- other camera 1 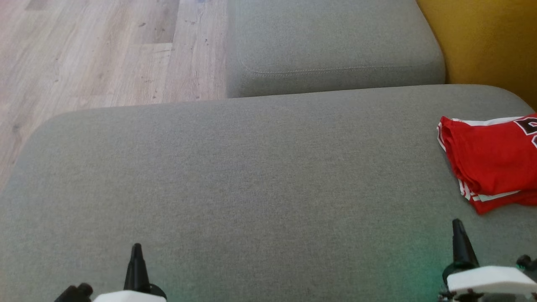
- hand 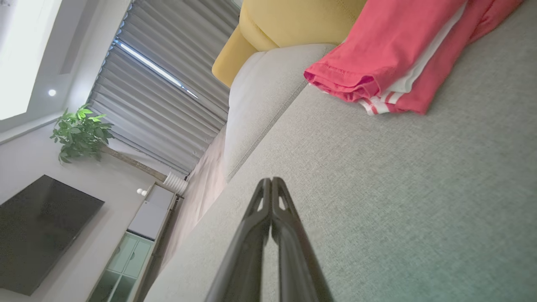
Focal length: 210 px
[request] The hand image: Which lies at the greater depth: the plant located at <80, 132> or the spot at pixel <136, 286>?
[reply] the plant located at <80, 132>
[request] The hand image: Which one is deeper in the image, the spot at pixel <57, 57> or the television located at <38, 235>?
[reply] the spot at pixel <57, 57>
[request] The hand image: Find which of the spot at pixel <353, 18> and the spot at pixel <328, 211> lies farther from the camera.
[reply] the spot at pixel <353, 18>
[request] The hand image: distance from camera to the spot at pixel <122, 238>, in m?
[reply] 2.10 m
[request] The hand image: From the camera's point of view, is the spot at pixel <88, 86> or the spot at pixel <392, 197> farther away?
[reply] the spot at pixel <88, 86>
